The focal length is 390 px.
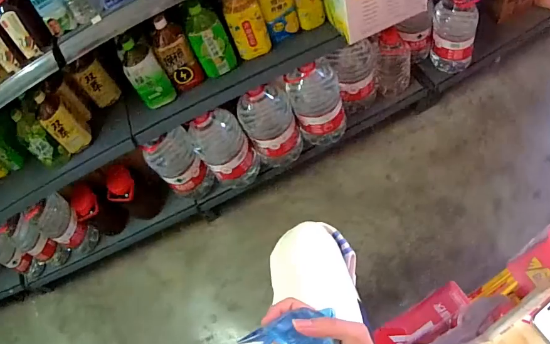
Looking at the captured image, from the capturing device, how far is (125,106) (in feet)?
3.344

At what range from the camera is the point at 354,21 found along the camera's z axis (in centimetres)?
86.3

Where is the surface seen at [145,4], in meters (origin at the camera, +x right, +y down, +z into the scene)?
(-0.290, -0.329, 0.736)

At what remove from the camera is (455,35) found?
3.661ft

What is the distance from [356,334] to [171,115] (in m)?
0.830

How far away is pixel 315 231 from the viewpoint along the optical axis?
71.9 cm

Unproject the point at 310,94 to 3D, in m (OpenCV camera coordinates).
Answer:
(0.103, -0.227, 1.110)

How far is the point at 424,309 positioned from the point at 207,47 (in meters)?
0.804

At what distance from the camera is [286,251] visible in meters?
0.711

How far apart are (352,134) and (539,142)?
0.724 meters

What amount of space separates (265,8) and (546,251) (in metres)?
0.806

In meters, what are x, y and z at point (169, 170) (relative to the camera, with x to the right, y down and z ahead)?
(-0.333, 0.005, 1.188)

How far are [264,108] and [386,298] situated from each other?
67.6 centimetres

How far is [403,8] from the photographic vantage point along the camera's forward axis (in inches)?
35.69

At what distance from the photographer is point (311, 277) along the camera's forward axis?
0.657 meters

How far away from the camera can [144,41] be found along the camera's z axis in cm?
87.4

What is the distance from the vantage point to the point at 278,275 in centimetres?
70.1
